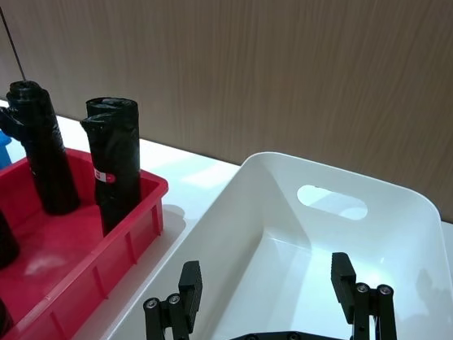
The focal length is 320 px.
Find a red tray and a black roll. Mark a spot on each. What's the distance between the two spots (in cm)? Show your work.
Red tray: pixel (62, 247), depth ≈ 35.8 cm
Black roll: pixel (29, 121), depth ≈ 32.6 cm
Difference across the image ≈ 13.8 cm
Depth difference = 35.8 - 32.6 = 3.2 cm
Total distance = √(difference across the image² + depth difference²) = √(13.8² + 3.2²) = 14.2 cm
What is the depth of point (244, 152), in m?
0.52
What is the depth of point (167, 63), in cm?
47.3
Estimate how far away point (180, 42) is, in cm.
45.0
